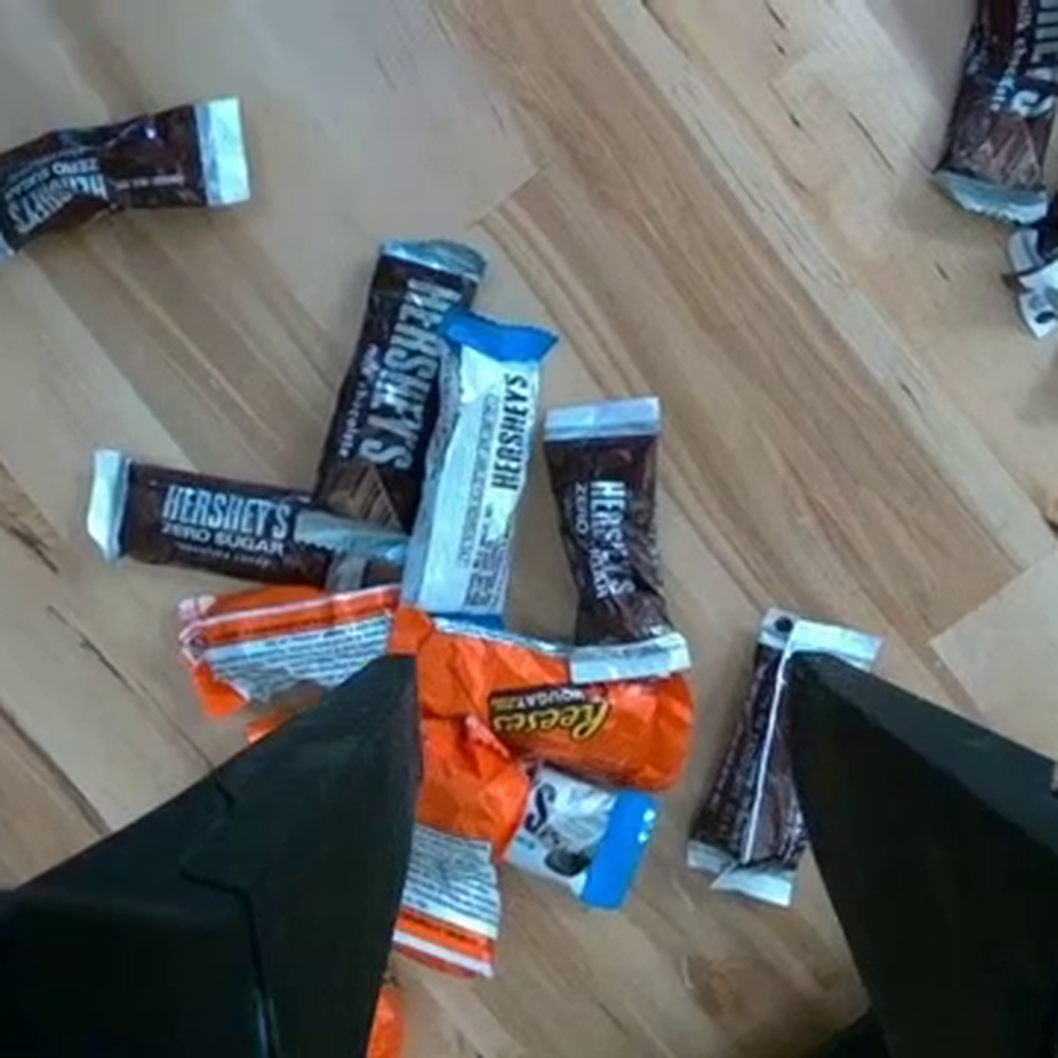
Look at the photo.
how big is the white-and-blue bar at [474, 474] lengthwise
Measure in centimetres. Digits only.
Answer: 7.9
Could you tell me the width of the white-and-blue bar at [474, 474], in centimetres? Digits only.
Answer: 2.7
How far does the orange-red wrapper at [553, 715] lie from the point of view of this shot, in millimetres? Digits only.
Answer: 255
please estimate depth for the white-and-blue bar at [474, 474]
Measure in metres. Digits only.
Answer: 0.251
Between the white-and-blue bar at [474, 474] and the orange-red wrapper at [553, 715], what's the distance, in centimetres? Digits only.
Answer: 6.7
